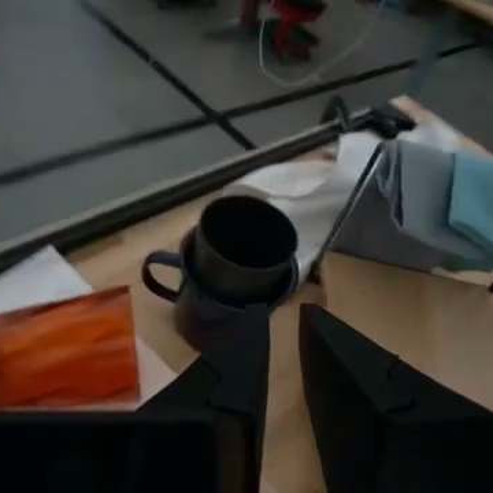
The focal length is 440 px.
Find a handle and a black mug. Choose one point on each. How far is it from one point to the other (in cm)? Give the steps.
Handle: at (167, 259), depth ~ 37.9 cm
Black mug: at (247, 233), depth ~ 37.5 cm
Offset across the image ~ 7.1 cm
Depth offset = 37.9 - 37.5 = 0.4 cm
Distance = sqrt(offset across the image**2 + depth offset**2) = sqrt(7.1**2 + 0.4**2) = 7.1 cm
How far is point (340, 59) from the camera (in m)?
3.46
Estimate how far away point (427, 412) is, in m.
0.06
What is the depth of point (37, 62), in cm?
237.6
